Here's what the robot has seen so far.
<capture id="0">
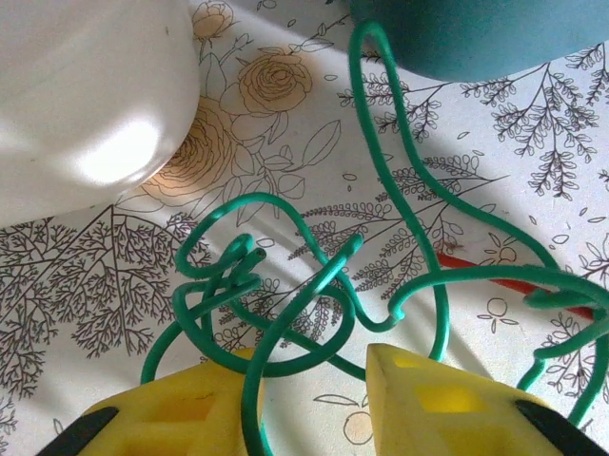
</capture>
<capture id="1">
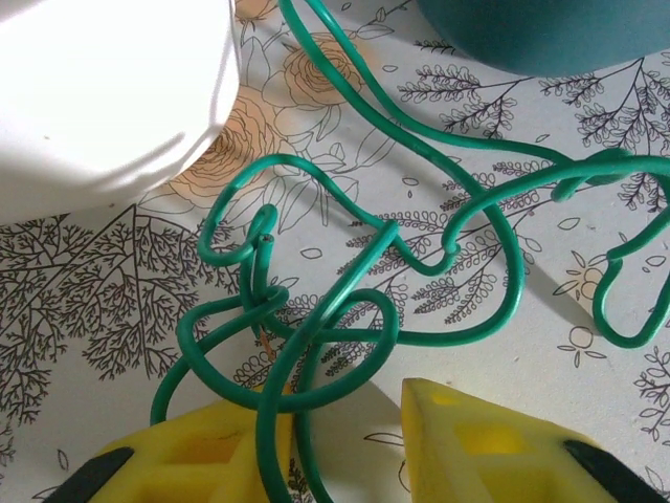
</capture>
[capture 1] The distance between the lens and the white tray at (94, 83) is 6.9 centimetres.
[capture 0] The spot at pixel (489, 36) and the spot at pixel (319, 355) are 9.6 centimetres apart.
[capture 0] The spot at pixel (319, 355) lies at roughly 8.8 centimetres from the camera.
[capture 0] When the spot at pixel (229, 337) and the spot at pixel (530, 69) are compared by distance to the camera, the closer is the spot at pixel (229, 337).
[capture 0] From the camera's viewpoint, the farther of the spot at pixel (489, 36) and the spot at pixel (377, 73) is the spot at pixel (377, 73).
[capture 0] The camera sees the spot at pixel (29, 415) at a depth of 10.0 centimetres.
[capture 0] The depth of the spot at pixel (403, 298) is 10.6 centimetres.
